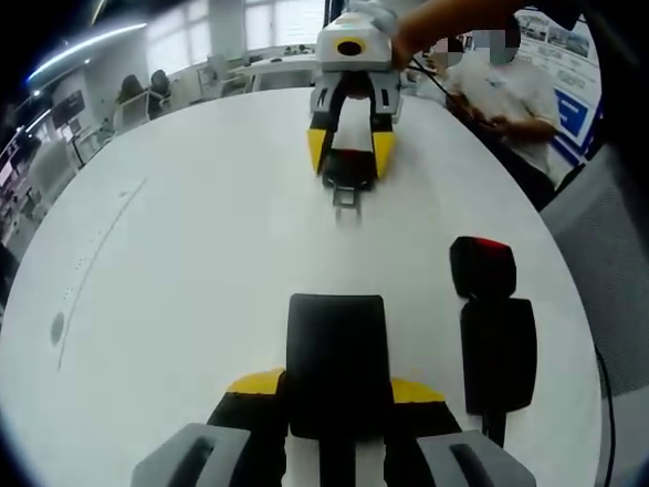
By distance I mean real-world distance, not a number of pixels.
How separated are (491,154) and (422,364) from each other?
1.338ft

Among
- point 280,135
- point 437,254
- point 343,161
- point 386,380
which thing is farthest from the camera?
point 280,135

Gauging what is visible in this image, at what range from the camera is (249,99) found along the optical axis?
0.517m

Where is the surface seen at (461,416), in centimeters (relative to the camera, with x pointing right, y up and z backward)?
(8.3, -10.2, -9.4)

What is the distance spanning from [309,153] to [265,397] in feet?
0.857

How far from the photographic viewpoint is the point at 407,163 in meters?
0.267

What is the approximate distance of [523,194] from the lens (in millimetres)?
257

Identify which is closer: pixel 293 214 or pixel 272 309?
pixel 272 309

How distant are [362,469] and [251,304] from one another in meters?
0.122

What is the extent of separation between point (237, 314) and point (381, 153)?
0.622ft

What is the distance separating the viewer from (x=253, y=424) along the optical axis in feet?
0.197

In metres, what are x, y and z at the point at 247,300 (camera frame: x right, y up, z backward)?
(-0.052, -0.037, -0.147)

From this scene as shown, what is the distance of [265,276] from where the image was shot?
160mm

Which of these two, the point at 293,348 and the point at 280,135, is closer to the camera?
the point at 293,348

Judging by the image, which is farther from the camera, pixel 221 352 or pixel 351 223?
pixel 351 223

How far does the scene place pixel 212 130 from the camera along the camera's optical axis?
361 millimetres

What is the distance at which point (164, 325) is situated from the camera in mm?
131

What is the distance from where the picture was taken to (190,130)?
38.6 cm

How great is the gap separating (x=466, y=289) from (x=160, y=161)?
0.430m

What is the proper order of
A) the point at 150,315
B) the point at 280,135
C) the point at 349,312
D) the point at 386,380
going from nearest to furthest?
the point at 386,380 < the point at 349,312 < the point at 150,315 < the point at 280,135

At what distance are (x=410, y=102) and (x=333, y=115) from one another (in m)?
0.408

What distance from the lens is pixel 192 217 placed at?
0.658 ft

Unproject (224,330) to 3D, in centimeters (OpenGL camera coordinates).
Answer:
(-6.4, -5.4, -13.3)
